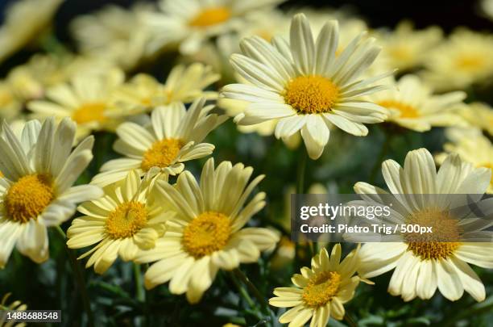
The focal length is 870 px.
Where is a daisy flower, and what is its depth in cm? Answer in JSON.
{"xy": [307, 85], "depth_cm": 26.8}
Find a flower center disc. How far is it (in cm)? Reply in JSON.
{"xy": [433, 238], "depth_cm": 24.1}
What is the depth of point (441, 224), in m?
0.246
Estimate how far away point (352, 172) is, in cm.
38.5
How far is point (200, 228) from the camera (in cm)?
24.3
